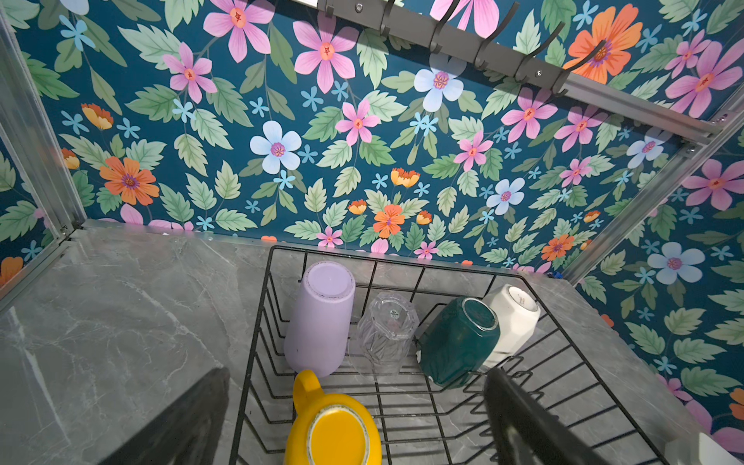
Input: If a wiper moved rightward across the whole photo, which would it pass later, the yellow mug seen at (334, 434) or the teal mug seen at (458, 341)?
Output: the teal mug
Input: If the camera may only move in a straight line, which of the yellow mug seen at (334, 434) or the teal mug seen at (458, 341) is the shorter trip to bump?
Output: the yellow mug
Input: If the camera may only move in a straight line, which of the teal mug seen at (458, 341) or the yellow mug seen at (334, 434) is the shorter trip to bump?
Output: the yellow mug
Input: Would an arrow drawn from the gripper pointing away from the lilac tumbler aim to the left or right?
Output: right
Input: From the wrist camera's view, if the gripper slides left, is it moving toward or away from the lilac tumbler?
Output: toward
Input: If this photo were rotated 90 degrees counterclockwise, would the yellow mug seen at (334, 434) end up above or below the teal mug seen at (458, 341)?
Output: below
